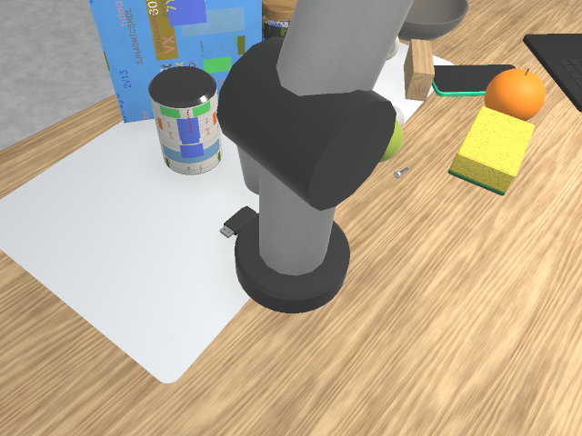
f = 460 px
At what distance from the camera does the block located at column 418, row 70 appear, in cm? The block located at column 418, row 70 sits about 65.5cm away.
Which is further off, point column 15, row 54 or the plug located at column 236, row 222? It would be point column 15, row 54.
Distance of the sponge located at column 492, row 151 relative to the can located at column 186, row 119, in cm? Roughly 37.2cm.
